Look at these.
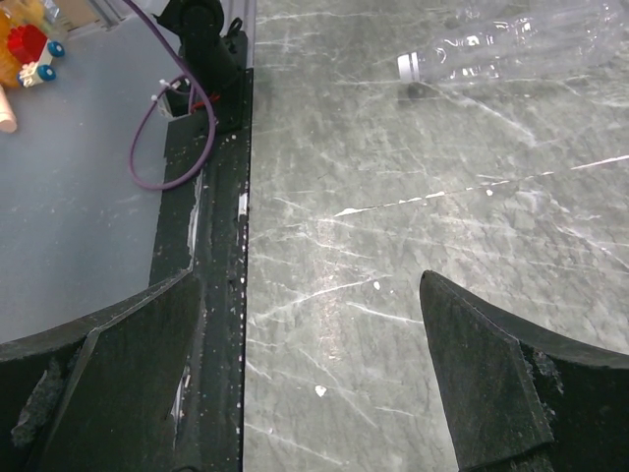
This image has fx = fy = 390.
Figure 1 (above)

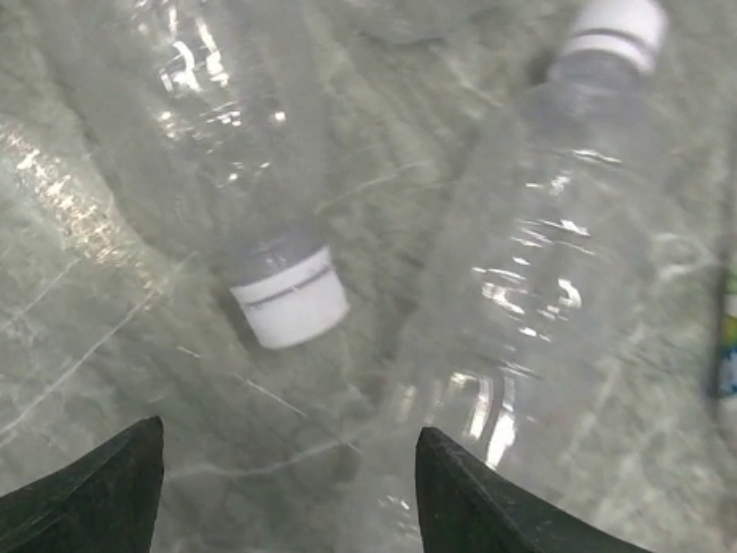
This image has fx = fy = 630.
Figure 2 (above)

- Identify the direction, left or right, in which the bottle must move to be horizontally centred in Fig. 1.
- Left.
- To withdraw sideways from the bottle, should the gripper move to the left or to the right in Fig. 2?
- Right.
